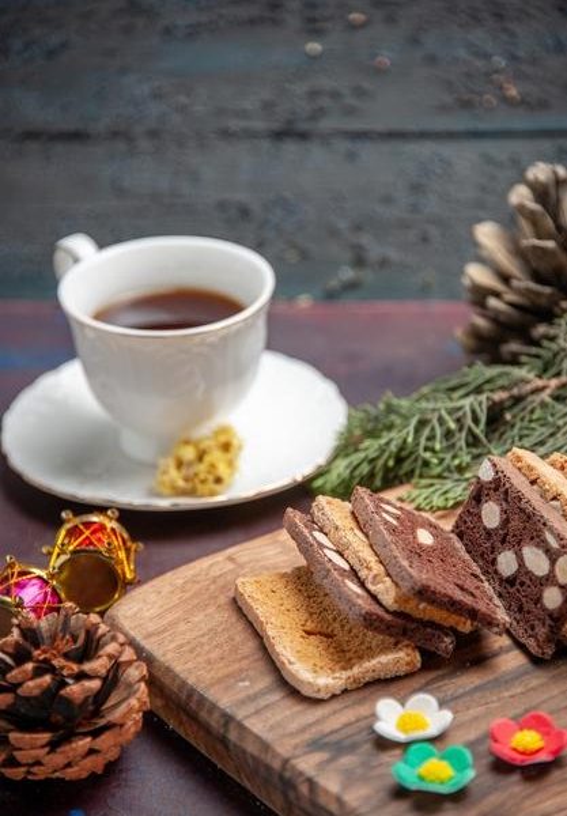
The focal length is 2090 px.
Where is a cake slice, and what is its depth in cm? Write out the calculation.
Position in the image: (318, 635)
Endpoints: (237, 588), (407, 673)
Size in pixels = √((407 − 237)² + (673 − 588)²) = 190 px
True size ≈ 6.3 cm
Distance from the camera = focal length × true size ÷ size in pixels = 2090 × 6.3 ÷ 190 = 69.3 cm
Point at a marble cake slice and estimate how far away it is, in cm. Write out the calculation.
Position in the image: (356, 592)
Endpoints: (284, 527), (448, 656)
Size in pixels = √((448 − 284)² + (656 − 527)²) = 209 px
True size ≈ 6.9 cm
Distance from the camera = focal length × true size ÷ size in pixels = 2090 × 6.9 ÷ 209 = 69.0 cm
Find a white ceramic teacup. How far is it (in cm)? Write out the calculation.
Position in the image: (165, 358)
Endpoints: (127, 241), (200, 423)
Size in pixels = √((200 − 127)² + (423 − 241)²) = 196 px
True size ≈ 7.9 cm
Distance from the camera = focal length × true size ÷ size in pixels = 2090 × 7.9 ÷ 196 = 84.2 cm
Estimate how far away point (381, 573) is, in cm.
69.1
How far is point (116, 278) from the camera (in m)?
0.872
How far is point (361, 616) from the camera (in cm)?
68.0
